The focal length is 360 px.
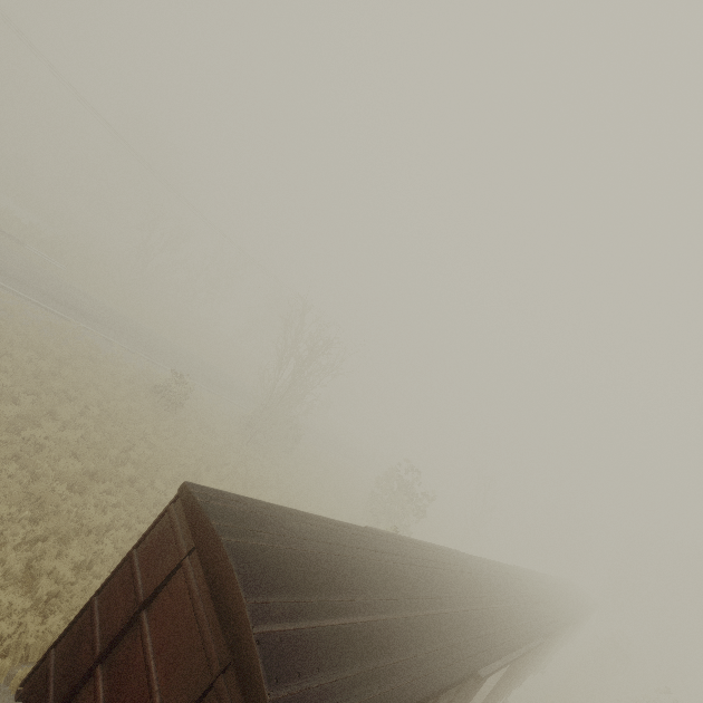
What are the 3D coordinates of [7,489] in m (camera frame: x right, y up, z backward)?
(-8.96, -3.60, -9.30)

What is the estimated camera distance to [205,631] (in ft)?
12.9

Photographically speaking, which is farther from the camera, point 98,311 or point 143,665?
point 98,311

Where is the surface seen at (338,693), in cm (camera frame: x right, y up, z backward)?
(-14, -371, -387)

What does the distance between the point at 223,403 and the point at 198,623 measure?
25092 millimetres

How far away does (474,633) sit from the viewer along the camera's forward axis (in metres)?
7.88

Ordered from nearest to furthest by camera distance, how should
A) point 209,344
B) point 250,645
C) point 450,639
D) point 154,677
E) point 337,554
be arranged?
1. point 250,645
2. point 154,677
3. point 337,554
4. point 450,639
5. point 209,344

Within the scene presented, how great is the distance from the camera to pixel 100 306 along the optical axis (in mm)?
26258

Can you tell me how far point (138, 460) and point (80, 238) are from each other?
108 feet

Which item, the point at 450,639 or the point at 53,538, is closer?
the point at 450,639

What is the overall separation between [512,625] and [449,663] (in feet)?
19.2

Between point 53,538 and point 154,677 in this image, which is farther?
point 53,538

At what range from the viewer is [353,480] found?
33.4 m

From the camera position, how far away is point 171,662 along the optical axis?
402 centimetres

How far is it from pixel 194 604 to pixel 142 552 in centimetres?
155

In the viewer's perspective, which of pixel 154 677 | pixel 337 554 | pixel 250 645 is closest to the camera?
pixel 250 645

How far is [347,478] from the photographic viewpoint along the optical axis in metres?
32.0

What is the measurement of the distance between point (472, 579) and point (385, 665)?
7.61 metres

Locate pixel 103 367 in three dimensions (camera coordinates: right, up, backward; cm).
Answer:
(-1299, -87, -1867)

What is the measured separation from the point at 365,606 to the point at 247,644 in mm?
2455
